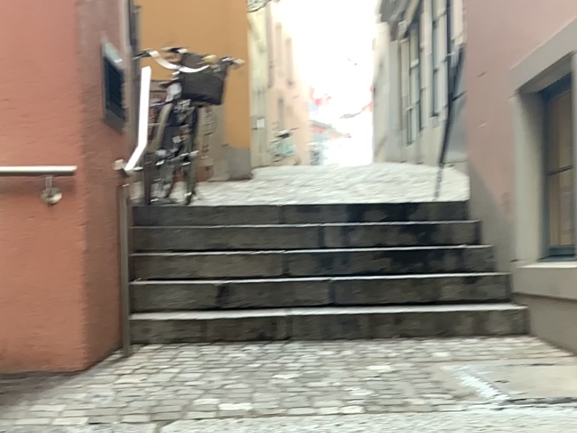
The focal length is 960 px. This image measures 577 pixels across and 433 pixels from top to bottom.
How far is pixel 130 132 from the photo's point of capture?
4.82m

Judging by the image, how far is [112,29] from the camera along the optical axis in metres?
4.63

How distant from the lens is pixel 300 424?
279 cm

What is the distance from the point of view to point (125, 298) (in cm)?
458

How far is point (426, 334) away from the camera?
491cm

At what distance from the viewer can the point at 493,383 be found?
3510mm

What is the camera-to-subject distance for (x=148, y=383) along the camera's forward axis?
3557 mm

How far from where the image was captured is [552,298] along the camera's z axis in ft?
15.3

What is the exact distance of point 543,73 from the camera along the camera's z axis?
184 inches
